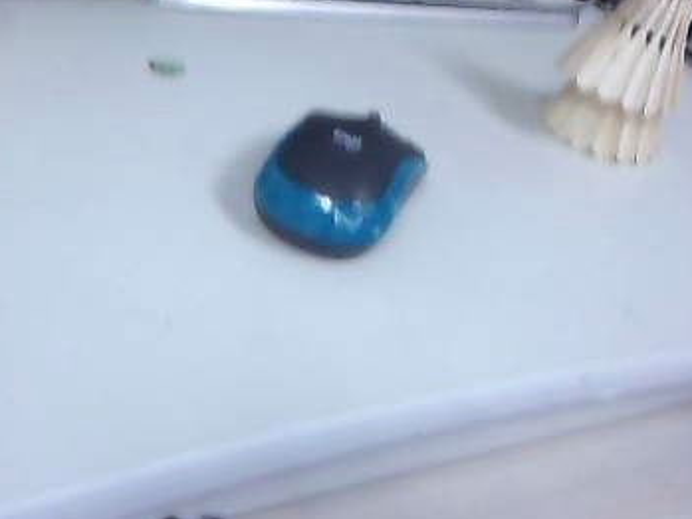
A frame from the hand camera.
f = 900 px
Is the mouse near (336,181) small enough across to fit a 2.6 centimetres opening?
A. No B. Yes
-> A. No
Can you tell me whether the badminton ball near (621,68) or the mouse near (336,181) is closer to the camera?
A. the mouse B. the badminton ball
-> A. the mouse
